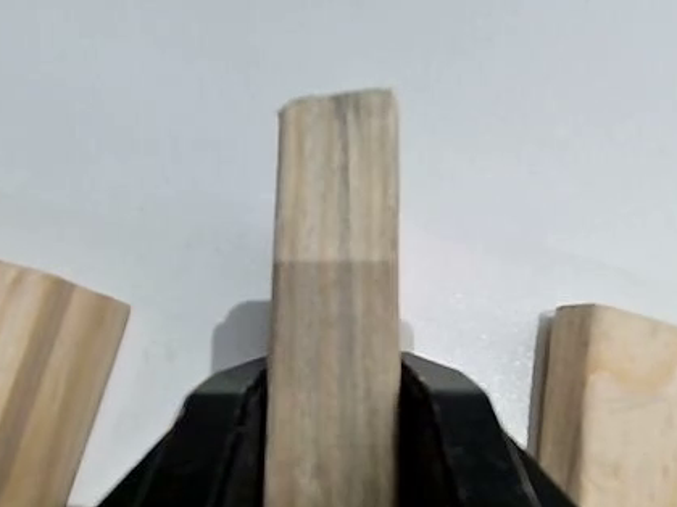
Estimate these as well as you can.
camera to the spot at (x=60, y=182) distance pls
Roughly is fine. 130mm.
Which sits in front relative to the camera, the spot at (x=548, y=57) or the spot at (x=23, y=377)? The spot at (x=23, y=377).
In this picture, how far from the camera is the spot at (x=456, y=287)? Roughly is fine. 114mm.
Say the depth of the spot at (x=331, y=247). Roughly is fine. 87mm.
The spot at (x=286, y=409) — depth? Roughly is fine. 75mm.
